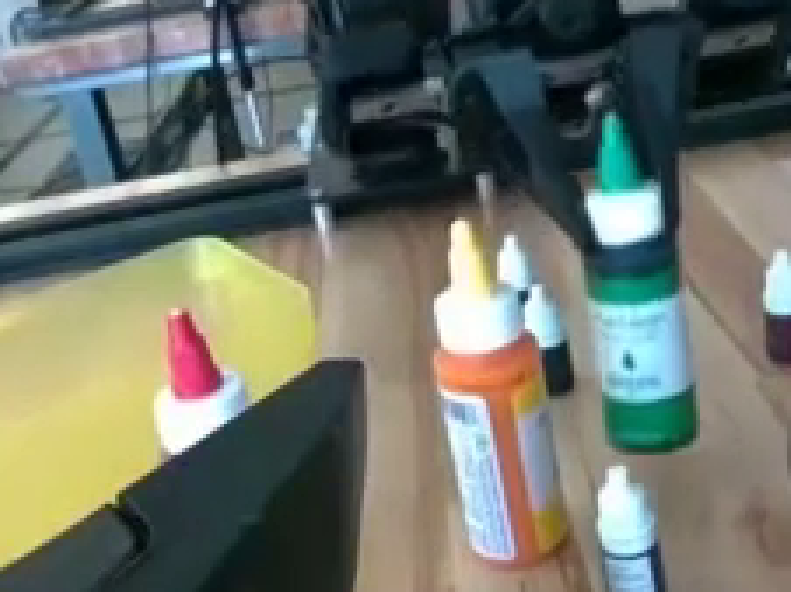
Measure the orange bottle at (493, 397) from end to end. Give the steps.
Actual size ≈ 12.0 cm
Endpoints: (460, 221), (526, 565)
Size in pixels = √((526 - 460)² + (565 - 221)²) = 350 px
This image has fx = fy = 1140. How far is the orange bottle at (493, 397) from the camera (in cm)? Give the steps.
Depth = focal length × actual size / size in pixels = 1140 × 12.0 / 350 = 39.1 cm
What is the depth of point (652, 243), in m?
0.393
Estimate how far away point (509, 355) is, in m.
0.366
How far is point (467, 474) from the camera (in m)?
0.380
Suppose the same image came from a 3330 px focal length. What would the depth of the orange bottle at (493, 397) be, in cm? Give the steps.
Depth = focal length × actual size / size in pixels = 3330 × 12.0 / 350 = 114.2 cm
